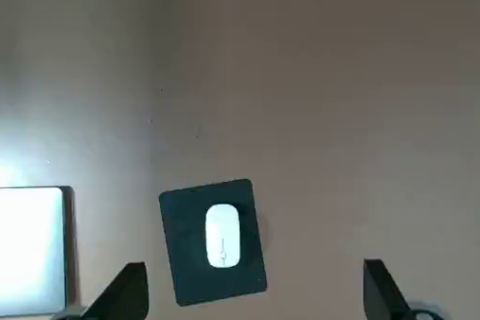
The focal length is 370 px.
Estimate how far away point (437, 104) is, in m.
0.69
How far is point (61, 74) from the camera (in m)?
0.62
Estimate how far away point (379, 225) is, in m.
0.68
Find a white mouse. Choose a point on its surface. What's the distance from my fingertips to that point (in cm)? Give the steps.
Where the fingertips would meet: pixel (258, 262), depth: about 15.6 cm
White mouse: pixel (222, 217), depth: about 61.4 cm
Forward = object depth - fingertip depth = 61.4 - 15.6 = 45.8 cm
Right of the fingertips: about -8.6 cm
Down from the fingertips: about 8.5 cm
Straight-line distance = sqrt(forward^2 + right^2 + down^2) = sqrt(45.8^2 + (-8.6)^2 + 8.5^2) = 47.4 cm
